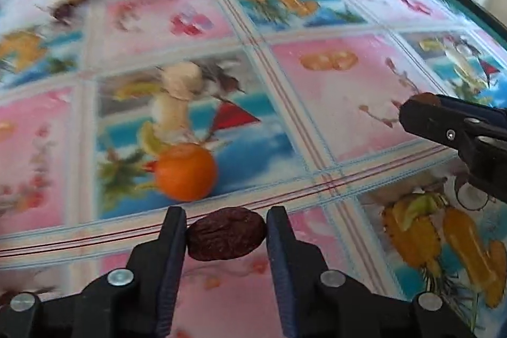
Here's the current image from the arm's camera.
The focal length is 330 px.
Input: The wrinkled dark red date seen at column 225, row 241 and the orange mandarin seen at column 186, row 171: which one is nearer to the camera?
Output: the wrinkled dark red date
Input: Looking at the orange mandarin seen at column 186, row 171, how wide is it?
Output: 3.2 centimetres
